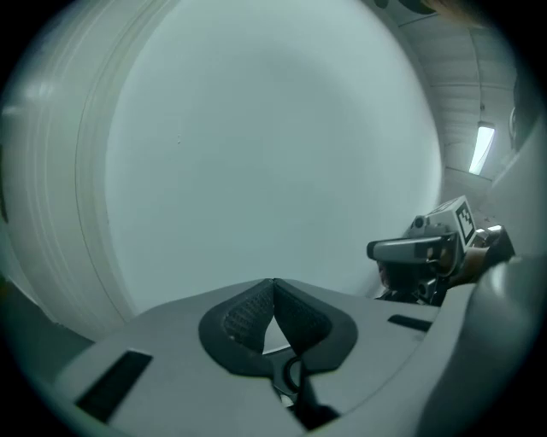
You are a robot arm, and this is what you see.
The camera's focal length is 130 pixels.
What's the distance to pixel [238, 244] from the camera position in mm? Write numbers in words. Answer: two hundred ninety-three millimetres
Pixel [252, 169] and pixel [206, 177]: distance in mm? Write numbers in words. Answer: ninety-one millimetres
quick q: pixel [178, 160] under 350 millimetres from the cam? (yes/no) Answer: yes
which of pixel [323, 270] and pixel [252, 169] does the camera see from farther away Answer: pixel [323, 270]
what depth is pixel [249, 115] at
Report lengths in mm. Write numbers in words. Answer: two hundred eight millimetres
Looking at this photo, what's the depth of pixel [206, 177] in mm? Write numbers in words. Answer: two hundred twenty-three millimetres
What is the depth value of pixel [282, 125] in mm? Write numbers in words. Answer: two hundred thirty-four millimetres
